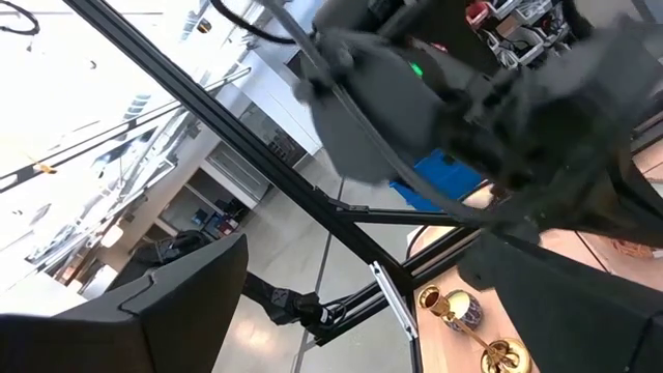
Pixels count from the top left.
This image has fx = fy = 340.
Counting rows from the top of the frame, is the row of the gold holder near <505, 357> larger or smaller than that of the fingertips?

larger

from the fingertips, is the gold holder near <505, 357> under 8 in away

no

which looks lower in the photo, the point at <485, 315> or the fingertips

the point at <485, 315>

